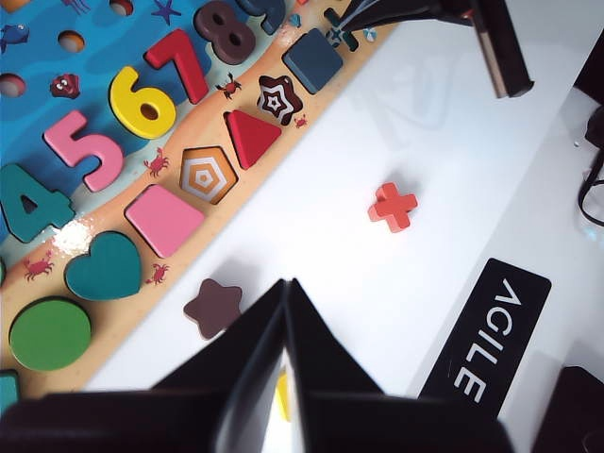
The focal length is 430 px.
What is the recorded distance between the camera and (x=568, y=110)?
44.0 centimetres

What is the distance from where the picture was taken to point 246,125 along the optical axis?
26.8 centimetres

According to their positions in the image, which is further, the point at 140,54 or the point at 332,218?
the point at 332,218

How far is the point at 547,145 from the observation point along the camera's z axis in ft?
1.37

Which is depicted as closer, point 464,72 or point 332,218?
point 332,218

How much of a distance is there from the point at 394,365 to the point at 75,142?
0.751 feet

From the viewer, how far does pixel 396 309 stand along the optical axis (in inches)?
11.51

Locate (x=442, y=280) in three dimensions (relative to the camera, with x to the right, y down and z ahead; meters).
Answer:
(0.096, 0.039, 0.312)

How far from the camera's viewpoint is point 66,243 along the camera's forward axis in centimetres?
21.9

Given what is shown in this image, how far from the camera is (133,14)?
248 millimetres

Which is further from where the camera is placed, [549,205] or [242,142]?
[549,205]

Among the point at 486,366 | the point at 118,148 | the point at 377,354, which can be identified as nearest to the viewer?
the point at 118,148

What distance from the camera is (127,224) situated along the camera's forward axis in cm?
23.4

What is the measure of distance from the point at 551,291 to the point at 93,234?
0.37 meters

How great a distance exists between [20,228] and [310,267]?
0.519 feet

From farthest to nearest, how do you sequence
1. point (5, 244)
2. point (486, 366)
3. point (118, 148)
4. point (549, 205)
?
point (549, 205) > point (486, 366) > point (118, 148) > point (5, 244)

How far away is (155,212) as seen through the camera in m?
0.24

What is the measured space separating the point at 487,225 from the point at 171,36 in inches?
10.29

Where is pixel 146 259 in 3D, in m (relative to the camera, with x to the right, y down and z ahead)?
(-0.091, 0.017, 0.238)

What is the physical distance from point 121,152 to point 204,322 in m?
0.10

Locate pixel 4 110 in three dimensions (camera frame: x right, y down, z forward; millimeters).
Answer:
(-151, -58, 211)

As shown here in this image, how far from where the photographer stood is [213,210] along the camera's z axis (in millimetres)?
261

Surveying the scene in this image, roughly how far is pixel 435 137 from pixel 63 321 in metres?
0.28
